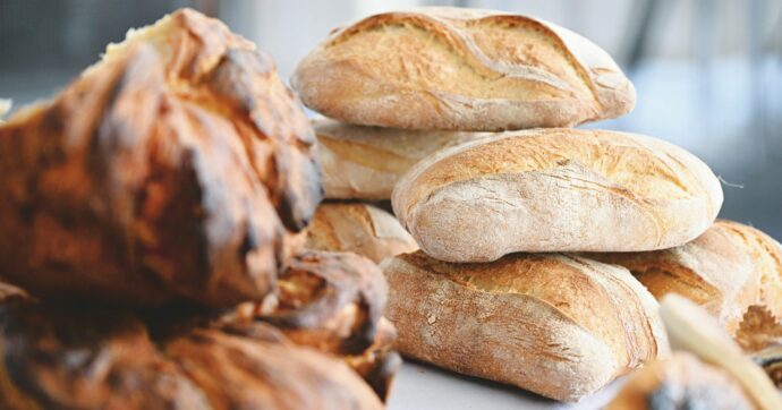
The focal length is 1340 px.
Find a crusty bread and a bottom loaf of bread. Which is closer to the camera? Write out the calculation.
Crusty bread: pixel (461, 71), depth ≈ 103.8 cm
Bottom loaf of bread: pixel (526, 319), depth ≈ 90.5 cm
Depths: 90.5 < 103.8
Closer to the camera: bottom loaf of bread
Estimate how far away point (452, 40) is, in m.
1.041
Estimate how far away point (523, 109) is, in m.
1.017
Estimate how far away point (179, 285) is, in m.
0.613
